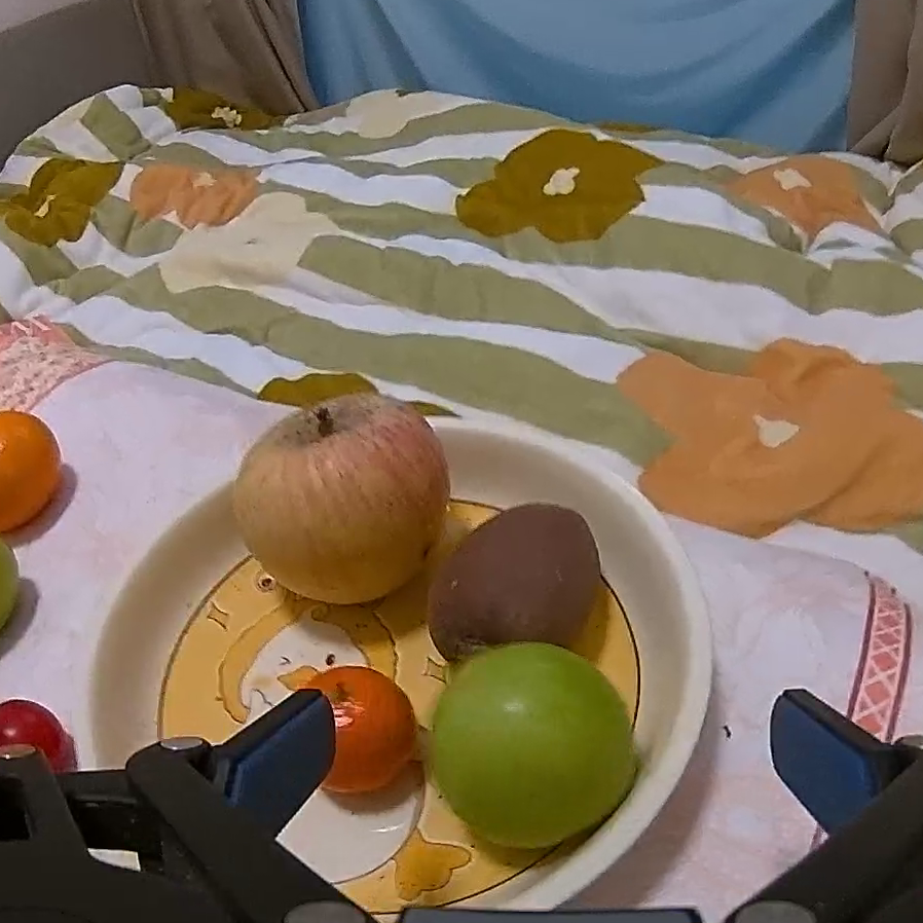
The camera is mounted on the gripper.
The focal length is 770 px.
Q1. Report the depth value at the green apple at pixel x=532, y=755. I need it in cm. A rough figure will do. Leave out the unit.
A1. 17

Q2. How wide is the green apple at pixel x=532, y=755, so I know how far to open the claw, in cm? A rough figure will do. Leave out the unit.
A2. 5

